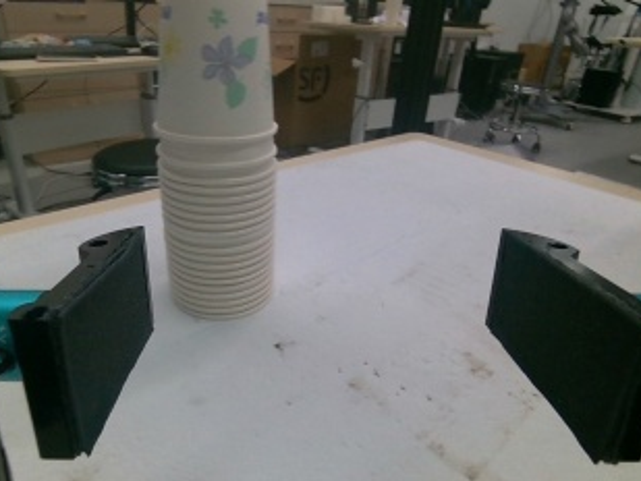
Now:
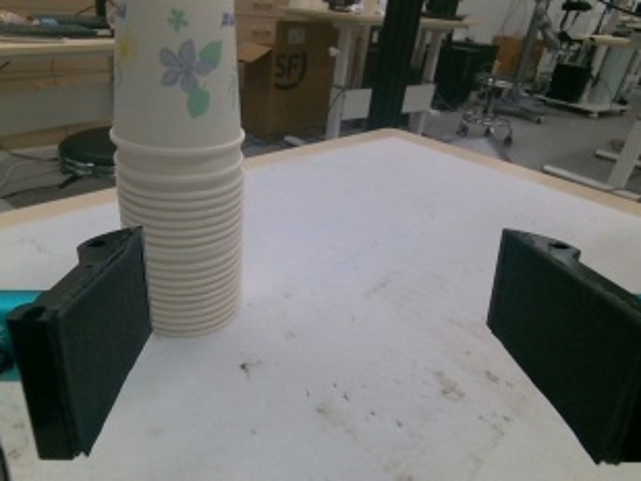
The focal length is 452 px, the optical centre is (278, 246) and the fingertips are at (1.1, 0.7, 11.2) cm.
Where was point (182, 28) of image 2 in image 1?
[222, 26]
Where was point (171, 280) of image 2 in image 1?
[207, 264]
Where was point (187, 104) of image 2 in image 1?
[226, 96]
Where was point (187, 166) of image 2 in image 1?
[224, 154]
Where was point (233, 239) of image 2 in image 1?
[266, 225]
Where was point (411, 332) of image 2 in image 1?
[439, 317]
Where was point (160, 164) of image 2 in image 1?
[200, 153]
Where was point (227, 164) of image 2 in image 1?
[260, 153]
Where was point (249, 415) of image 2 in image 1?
[285, 388]
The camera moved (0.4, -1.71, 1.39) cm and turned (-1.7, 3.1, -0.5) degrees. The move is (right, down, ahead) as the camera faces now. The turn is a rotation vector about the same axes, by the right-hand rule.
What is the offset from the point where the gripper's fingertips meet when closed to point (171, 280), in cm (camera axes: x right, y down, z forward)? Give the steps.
Match in image 1: (207, 264)
Lens distortion: small
Corrected for the turn = (207, 264) rotated by (1.7, -3.1, 0.5) degrees = (182, 250)
Parallax in y = 250 − 280 = -30 px
Pixels from centre = 250 − 246 = 4 px
Depth = (focal length × move down − pixels from centre × move ahead) / parallax = (452 × (-1.71) − 4 × 1.39) / (-30) = (-772.92 − 5.56) / (-30) = -778.48 / (-30) = 25.9 cm
Right of the camera = (x − centre x) × depth / focal length = (171 − 278) × 25.9 / 452 = -6.1 cm
Down from the camera = (y − centre y) × depth / focal length = (280 − 246) × 25.9 / 452 = 1.9 cm
Offset = (right, down, depth) − fingertips = (-6.1, 1.9, 25.9) − (1.1, 0.7, 11.2) = (-7.2, 1.2, 14.7) cm
Would the fingertips close on that exact spot? no
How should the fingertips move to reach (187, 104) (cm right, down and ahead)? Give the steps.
Match in image 1: (226, 96)
Lens distortion: small
Corrected for the turn = (226, 96) rotated by (1.7, -3.1, 0.5) degrees = (202, 79)
Parallax in y = 79 − 104 = -25 px
Pixels from centre = 79 − 246 = -167 px
Depth = (focal length × move down − pixels from centre × move ahead) / parallax = (452 × (-1.71) − (-167) × 1.39) / (-25) = (-772.92 − (-232.13)) / (-25) = -540.79 / (-25) = 21.6 cm
Right of the camera = (x − centre x) × depth / focal length = (187 − 278) × 21.6 / 452 = -4.3 cm
Down from the camera = (y − centre y) × depth / focal length = (104 − 246) × 21.6 / 452 = -6.8 cm
Offset = (right, down, depth) − fingertips = (-4.3, -6.8, 21.6) − (1.1, 0.7, 11.2) = (-5.4, -7.5, 10.4) cm
Would the fingertips close on that exact spot? no
